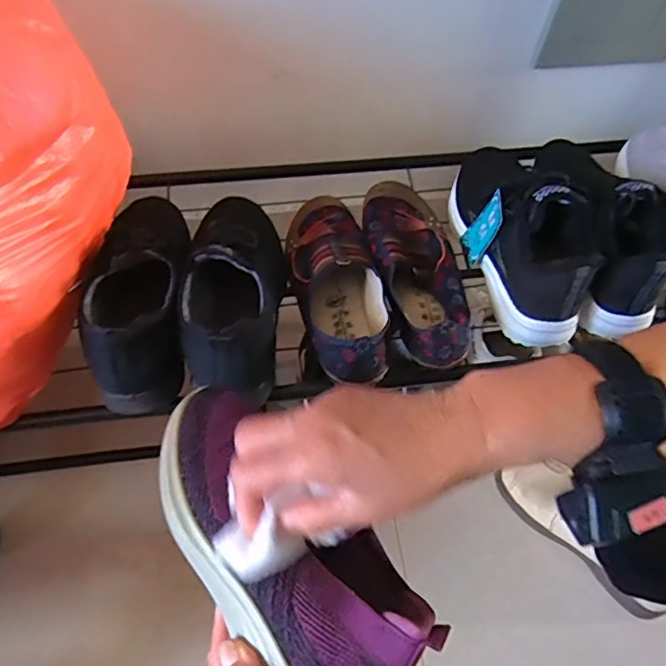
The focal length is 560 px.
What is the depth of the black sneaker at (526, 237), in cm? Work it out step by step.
Edge pixels: (476, 151), (571, 338)
Actual size across the view ≈ 21.7 cm
Size in pixels = √((571 − 476)² + (338 − 151)²) = 210 px
Depth = focal length × actual size / size in pixels = 560 × 21.7 / 210 = 57.9 cm
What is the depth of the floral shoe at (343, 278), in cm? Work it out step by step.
Edge pixels: (312, 198), (368, 384)
Actual size across the view ≈ 19.4 cm
Size in pixels = √((368 − 312)² + (384 − 198)²) = 194 px
Depth = focal length × actual size / size in pixels = 560 × 19.4 / 194 = 56.0 cm
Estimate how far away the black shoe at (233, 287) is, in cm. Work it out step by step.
Edge pixels: (242, 197), (219, 388)
Actual size across the view ≈ 18.3 cm
Size in pixels = √((242 − 219)² + (388 − 197)²) = 192 px
Depth = focal length × actual size / size in pixels = 560 × 18.3 / 192 = 53.4 cm
